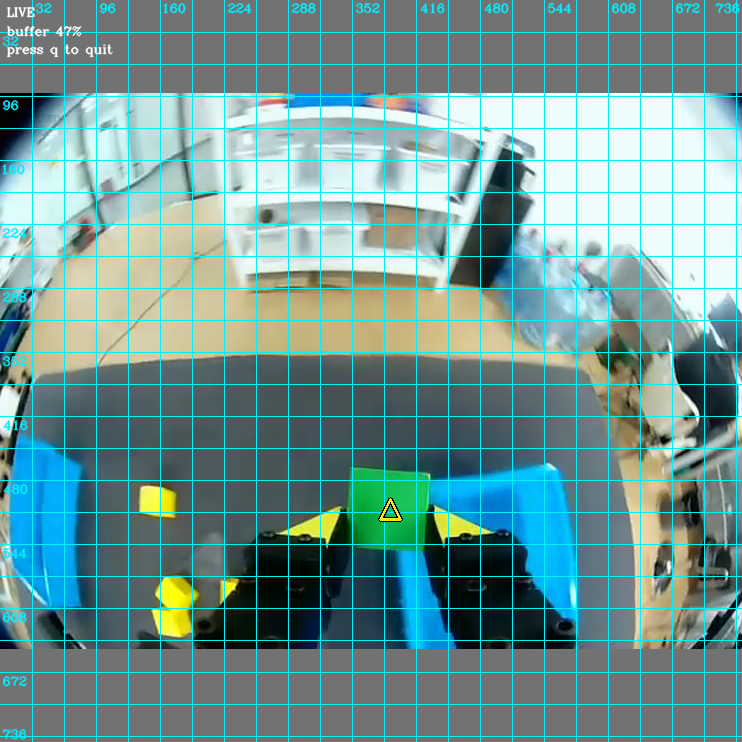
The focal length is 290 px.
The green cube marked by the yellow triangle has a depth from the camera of 120 mm.
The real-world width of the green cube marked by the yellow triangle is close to 35 mm.
